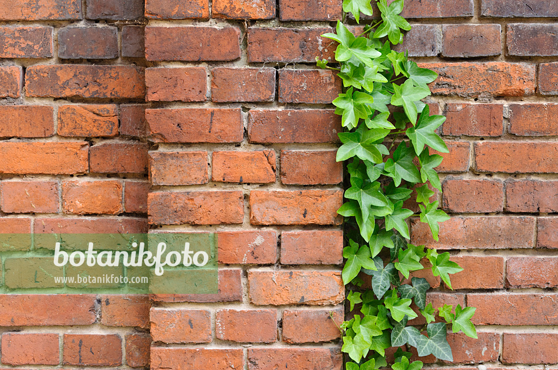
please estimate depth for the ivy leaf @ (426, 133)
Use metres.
Roughly 0.793 metres from the viewpoint.
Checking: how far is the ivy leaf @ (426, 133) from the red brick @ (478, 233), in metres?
My estimate is 0.237 metres.
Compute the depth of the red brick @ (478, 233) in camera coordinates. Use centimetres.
84.3 centimetres.
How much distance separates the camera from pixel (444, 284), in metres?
Around 0.857 metres.
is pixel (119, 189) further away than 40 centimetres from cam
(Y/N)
Y.
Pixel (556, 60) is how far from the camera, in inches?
I'd say 32.9 inches.
